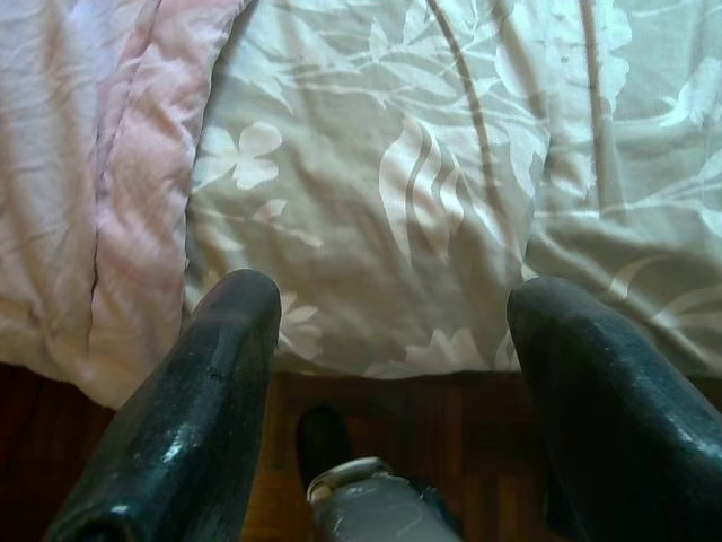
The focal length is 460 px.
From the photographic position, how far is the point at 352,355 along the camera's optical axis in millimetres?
294

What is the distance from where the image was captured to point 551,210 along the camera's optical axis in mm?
267

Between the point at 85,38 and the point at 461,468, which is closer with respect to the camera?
the point at 85,38

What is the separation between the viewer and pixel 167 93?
0.820 feet

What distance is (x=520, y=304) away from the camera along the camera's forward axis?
9.7 cm

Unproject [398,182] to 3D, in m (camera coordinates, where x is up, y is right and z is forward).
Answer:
(0.054, 0.022, 0.262)

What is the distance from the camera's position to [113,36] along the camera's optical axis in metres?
0.251

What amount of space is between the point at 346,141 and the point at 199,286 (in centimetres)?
12.0

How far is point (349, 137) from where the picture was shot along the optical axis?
266 millimetres

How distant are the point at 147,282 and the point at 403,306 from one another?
14.5 cm

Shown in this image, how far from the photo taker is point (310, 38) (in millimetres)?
282

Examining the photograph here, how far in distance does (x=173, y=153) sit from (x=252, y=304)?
0.196 meters

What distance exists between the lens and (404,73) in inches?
10.95

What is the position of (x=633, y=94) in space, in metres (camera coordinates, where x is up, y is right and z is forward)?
(0.114, 0.171, 0.281)

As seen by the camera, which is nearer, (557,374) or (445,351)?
(557,374)

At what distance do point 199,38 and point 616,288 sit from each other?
0.283 metres

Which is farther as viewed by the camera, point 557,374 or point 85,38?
point 85,38

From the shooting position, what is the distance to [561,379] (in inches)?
3.10

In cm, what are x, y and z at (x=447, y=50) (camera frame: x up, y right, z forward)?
(14.1, 5.4, 28.2)

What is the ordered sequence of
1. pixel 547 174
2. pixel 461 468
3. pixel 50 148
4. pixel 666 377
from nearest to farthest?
pixel 666 377 < pixel 50 148 < pixel 547 174 < pixel 461 468

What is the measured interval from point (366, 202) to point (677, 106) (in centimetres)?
20.4

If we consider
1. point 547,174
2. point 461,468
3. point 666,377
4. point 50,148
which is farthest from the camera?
point 461,468

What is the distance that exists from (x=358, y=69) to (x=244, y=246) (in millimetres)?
128
